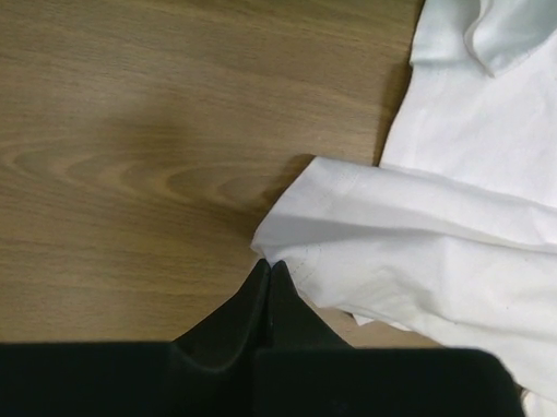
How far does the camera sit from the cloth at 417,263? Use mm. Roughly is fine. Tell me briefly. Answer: Roughly 256 mm.
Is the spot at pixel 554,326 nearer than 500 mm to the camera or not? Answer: Yes
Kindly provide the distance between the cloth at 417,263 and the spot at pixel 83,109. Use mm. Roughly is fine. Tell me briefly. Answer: Just about 199 mm.
